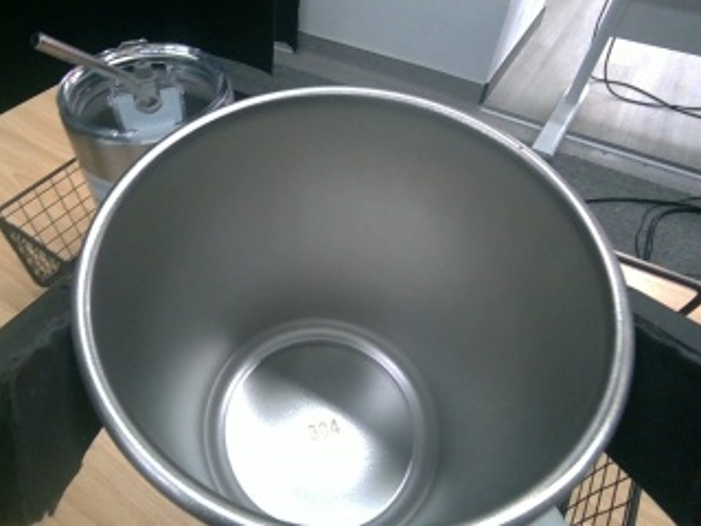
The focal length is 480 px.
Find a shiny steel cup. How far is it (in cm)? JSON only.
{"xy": [353, 323], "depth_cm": 12.0}
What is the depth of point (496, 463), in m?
0.081
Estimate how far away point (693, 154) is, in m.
1.528
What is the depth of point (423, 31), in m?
1.624
